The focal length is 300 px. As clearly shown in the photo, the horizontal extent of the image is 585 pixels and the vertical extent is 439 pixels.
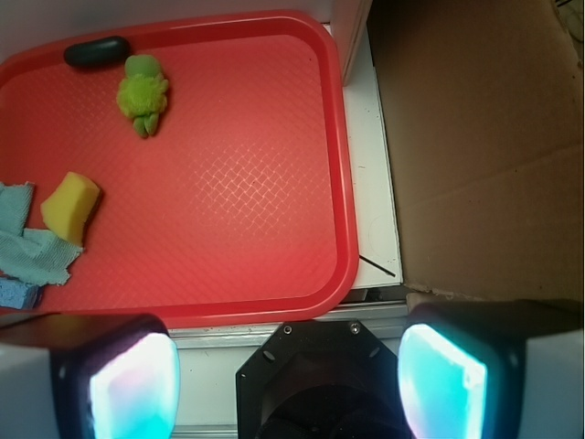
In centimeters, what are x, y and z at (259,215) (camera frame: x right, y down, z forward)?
(-2.1, -0.9, 33.4)

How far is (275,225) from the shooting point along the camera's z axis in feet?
1.093

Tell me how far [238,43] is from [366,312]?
343 mm

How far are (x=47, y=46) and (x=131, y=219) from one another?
0.238 meters

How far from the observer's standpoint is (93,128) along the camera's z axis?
0.340 meters

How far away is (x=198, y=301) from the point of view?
328mm

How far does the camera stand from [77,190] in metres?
0.312

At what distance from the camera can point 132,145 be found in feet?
1.109

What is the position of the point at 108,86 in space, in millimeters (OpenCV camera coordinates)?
(-201, -163, 343)

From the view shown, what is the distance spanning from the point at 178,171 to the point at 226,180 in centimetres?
5.5

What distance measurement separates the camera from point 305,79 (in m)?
0.338

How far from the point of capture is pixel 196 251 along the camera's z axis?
0.330 meters

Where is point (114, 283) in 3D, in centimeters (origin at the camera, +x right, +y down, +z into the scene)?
(-18.1, 6.6, 32.7)

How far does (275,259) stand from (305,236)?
41 millimetres

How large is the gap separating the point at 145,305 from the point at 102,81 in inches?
10.48

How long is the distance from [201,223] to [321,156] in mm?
152

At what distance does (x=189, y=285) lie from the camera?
327mm

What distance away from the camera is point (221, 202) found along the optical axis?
13.16 inches
